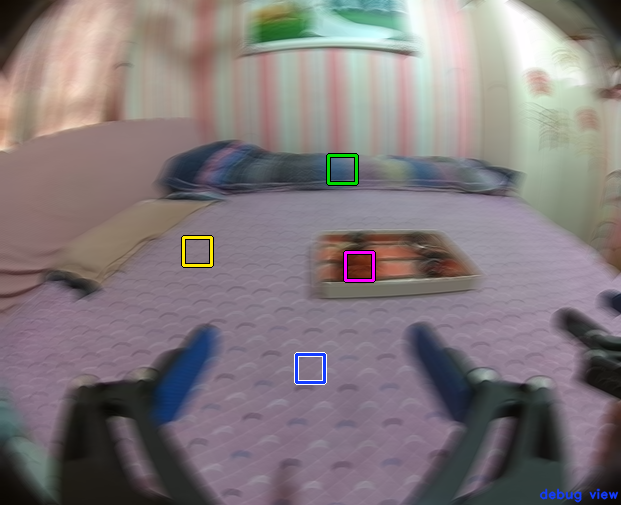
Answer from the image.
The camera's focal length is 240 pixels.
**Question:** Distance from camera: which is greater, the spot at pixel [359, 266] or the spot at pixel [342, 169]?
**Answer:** The spot at pixel [342, 169].

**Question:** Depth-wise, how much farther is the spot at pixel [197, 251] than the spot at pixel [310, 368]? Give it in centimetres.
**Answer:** 33.9 centimeters.

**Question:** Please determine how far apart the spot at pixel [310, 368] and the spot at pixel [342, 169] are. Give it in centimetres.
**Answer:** 109.1 centimeters.

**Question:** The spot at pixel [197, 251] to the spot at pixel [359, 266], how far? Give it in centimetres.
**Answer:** 45.3 centimeters.

